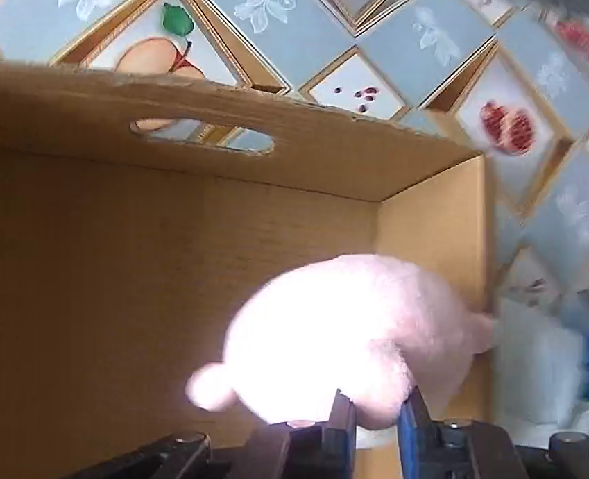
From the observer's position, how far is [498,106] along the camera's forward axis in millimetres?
422

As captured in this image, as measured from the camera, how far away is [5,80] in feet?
0.666

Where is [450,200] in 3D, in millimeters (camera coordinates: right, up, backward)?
(84, 22, -272)

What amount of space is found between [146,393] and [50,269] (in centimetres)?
9.3

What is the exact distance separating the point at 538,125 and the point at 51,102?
0.400 metres

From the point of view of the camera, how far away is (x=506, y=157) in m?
0.414

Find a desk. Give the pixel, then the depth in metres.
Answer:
(427, 35), 0.412 metres

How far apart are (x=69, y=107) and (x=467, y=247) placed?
0.212 metres

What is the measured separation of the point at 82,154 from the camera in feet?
0.968

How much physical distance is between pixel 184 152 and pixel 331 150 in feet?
0.274

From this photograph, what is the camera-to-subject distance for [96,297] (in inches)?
11.47

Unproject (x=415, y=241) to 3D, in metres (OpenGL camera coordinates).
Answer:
(0.072, -0.001, -0.304)

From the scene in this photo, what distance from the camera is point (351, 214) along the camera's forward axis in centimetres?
34.9

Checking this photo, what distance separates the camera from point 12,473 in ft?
0.835

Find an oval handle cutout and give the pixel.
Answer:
(201, 136)

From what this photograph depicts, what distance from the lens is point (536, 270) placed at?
0.403 meters

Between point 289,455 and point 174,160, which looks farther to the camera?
point 174,160

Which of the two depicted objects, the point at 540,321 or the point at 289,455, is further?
the point at 540,321

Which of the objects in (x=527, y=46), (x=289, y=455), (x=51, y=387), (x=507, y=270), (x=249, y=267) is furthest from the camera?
(x=527, y=46)

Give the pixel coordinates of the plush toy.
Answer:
(350,341)
